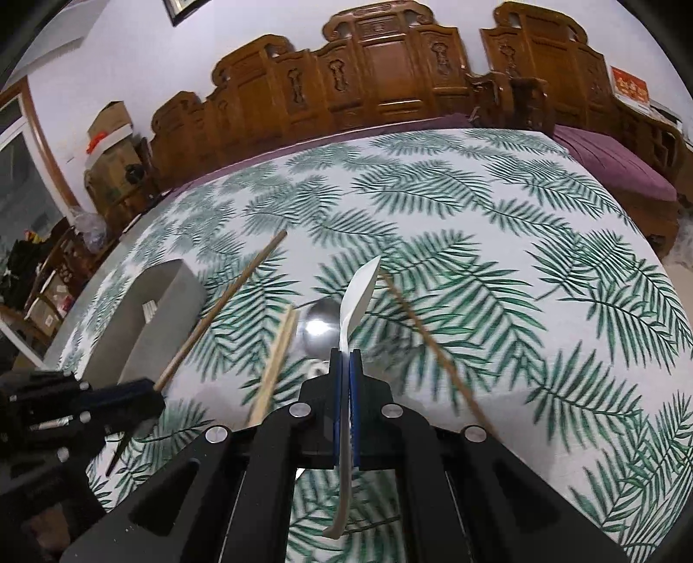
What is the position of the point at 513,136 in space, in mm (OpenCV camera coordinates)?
(357, -331, 412)

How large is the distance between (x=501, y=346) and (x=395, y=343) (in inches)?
3.12

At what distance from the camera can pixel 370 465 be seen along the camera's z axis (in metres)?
0.066

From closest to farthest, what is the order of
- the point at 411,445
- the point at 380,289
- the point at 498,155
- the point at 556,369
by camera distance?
the point at 411,445, the point at 556,369, the point at 380,289, the point at 498,155

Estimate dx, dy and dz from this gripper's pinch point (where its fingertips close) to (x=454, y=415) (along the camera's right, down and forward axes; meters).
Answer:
(0.067, 0.040, 0.015)

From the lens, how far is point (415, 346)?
0.186m

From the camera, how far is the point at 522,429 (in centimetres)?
12.1

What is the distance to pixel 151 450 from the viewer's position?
0.559 ft

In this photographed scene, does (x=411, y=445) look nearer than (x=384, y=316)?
Yes

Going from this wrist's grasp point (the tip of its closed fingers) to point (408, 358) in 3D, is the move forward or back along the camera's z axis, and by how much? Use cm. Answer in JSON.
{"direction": "forward", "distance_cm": 5.2}

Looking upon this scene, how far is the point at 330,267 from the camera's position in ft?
0.886

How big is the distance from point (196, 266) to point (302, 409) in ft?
1.200

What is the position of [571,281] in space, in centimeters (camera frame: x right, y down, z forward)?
(20.2, -0.9, 17.4)

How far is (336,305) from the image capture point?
0.208 metres

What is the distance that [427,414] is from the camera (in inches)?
5.92

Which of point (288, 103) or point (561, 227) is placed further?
point (288, 103)

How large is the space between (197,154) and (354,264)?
1.721 m

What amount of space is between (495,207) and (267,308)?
279mm

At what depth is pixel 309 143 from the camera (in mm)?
1109

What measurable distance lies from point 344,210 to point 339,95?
1057 mm

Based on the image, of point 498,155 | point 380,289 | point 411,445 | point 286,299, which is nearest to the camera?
point 411,445

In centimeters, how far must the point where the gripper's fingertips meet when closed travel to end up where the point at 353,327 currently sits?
2.0

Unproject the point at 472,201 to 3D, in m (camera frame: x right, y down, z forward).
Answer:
(0.154, -0.110, 0.285)

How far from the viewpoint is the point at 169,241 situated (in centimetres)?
49.2

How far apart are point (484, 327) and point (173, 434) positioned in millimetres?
280

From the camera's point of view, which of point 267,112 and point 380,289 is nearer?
point 380,289

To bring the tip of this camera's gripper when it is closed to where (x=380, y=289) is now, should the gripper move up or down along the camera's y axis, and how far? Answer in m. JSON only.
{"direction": "up", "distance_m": 0.038}
